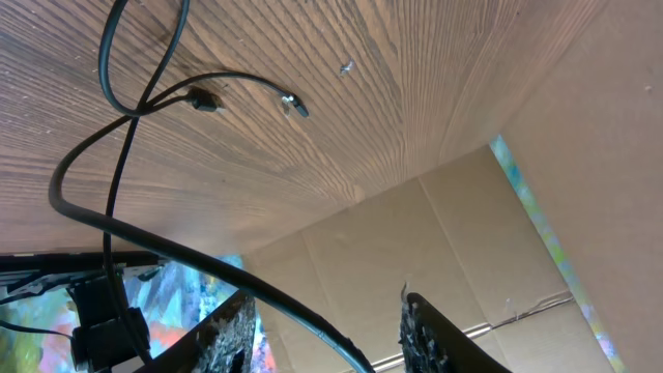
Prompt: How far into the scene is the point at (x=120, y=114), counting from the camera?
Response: approximately 24.2 centimeters

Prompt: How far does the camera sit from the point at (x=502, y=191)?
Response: approximately 92.2 centimeters

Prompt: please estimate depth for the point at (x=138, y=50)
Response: approximately 19.6 centimeters

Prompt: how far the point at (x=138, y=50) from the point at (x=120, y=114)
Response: approximately 6.6 centimeters

